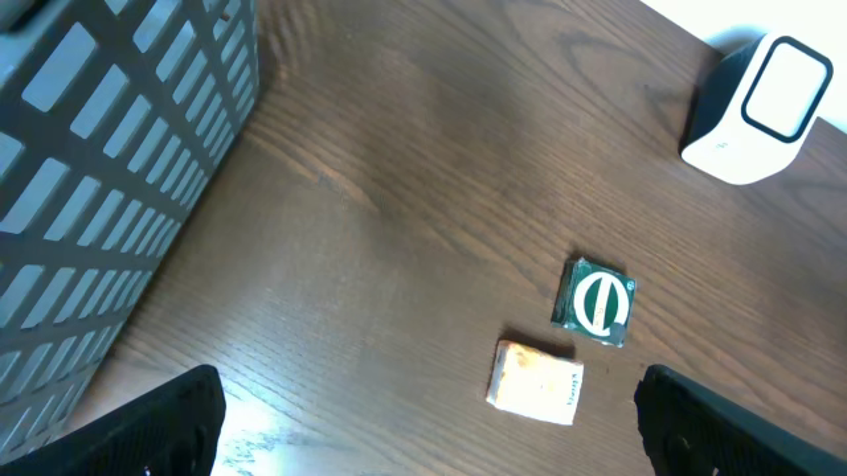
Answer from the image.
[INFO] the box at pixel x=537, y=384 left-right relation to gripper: right
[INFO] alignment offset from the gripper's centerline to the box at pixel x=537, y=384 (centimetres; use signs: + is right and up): [9.1, -18.9]
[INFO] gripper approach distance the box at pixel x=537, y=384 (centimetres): 19.2
